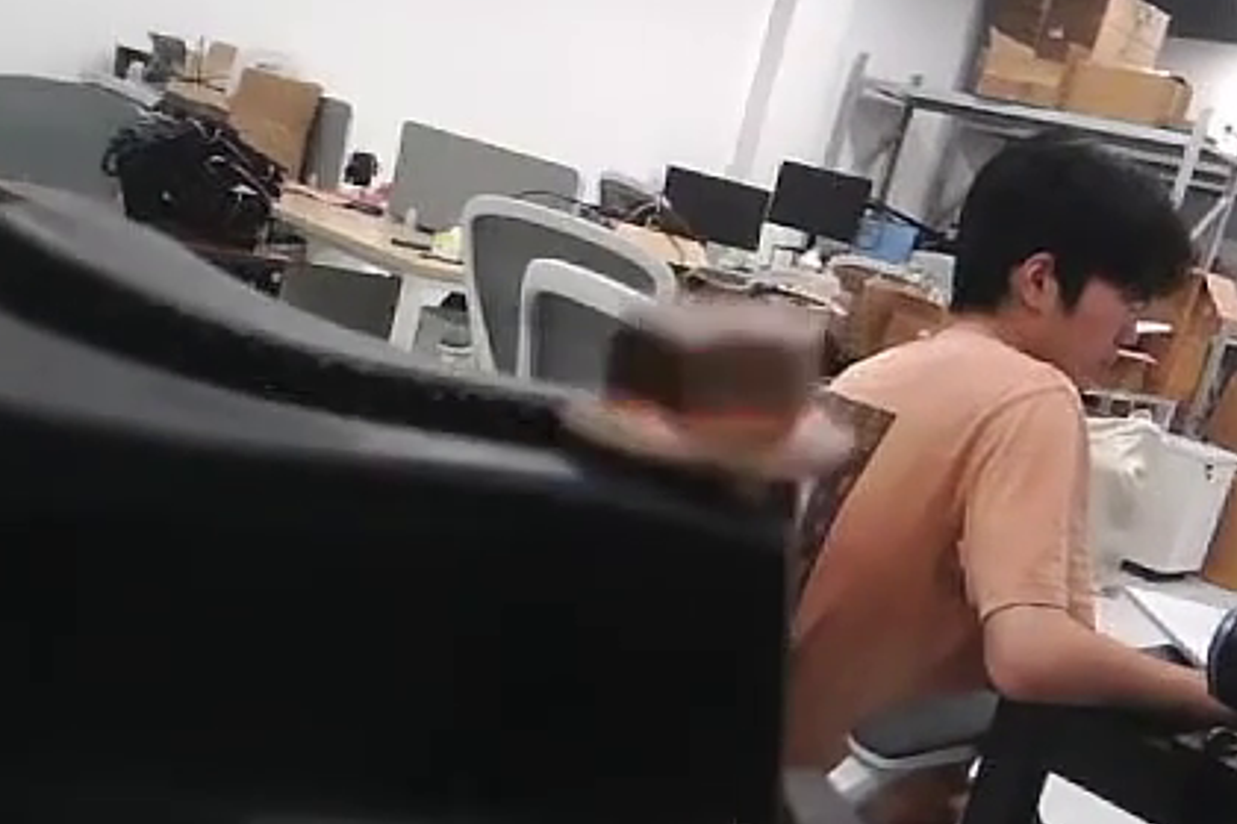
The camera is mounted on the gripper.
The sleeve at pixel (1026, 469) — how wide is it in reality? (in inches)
Approximately 4.8 in.
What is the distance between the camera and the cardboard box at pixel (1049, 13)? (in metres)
Approximately 6.505 m.
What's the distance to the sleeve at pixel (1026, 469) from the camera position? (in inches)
Approximately 55.0 in.
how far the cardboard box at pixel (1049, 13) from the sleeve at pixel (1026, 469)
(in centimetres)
Approximately 569.5 cm.
